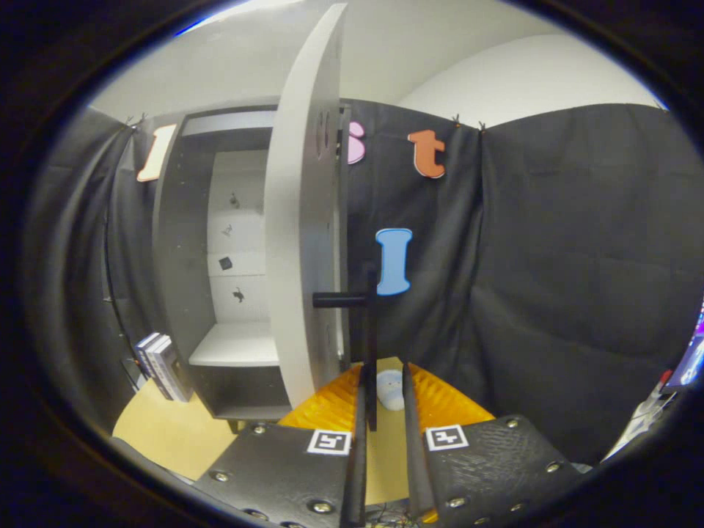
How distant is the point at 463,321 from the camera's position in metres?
1.130

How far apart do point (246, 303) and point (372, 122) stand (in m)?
0.965

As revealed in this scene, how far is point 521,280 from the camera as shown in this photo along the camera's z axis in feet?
2.633

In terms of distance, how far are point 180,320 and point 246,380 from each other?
330mm

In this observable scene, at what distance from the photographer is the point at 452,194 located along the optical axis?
1.007 m

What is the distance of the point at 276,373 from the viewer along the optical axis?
66.1cm

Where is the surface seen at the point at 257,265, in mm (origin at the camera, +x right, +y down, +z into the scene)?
(-285, 4, 681)

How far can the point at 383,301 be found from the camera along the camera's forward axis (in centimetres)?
105.1

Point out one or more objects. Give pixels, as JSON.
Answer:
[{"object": "tan wooden bench", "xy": [164, 433]}]

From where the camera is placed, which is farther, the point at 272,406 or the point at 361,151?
the point at 361,151

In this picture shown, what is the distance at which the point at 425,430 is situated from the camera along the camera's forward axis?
6.3 cm

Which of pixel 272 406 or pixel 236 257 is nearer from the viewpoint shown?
pixel 272 406

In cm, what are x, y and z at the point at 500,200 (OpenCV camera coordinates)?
(65.6, -34.0, 90.0)

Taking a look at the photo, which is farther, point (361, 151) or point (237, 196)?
point (361, 151)

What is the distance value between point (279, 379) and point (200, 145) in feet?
2.602

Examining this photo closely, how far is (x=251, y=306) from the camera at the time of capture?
0.679 m

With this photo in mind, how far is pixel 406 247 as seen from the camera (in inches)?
40.06

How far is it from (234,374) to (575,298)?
1.190m
